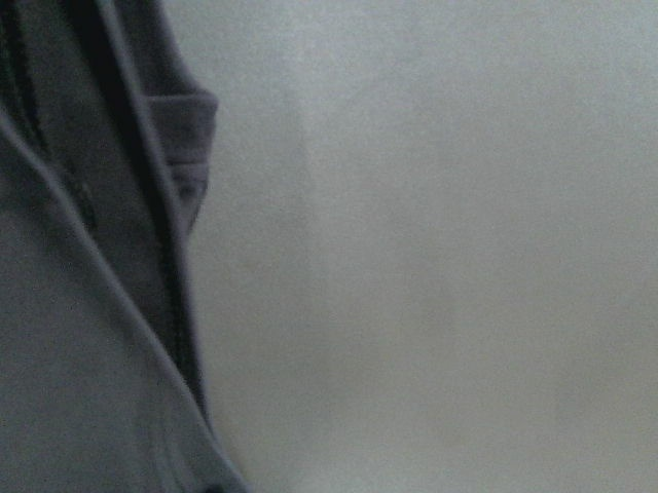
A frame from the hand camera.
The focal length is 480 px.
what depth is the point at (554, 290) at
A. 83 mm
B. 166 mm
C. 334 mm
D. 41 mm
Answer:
B
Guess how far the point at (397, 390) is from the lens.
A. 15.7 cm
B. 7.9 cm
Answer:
A
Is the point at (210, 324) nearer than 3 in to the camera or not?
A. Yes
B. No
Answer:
B
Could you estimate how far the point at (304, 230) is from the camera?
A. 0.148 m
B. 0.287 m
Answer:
A
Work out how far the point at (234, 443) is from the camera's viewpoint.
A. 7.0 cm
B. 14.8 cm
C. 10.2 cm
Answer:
B
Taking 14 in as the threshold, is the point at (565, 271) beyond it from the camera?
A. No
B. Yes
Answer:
A
